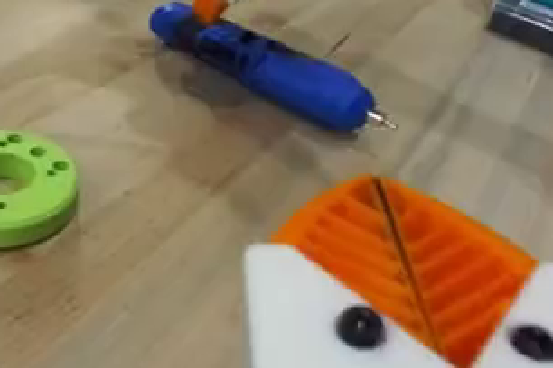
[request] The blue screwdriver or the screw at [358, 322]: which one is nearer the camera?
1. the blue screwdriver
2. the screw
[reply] 2
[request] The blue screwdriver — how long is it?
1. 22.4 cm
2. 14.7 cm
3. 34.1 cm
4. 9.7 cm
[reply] 1
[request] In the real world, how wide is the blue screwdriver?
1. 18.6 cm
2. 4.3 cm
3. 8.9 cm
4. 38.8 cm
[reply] 2
